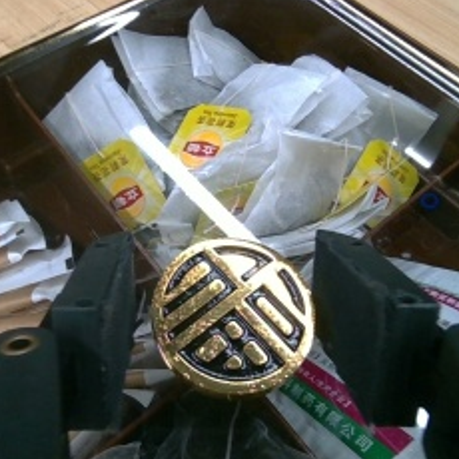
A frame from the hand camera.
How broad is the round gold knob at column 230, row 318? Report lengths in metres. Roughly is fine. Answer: 0.03 metres.
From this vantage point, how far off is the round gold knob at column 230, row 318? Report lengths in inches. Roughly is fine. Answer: 3 inches.
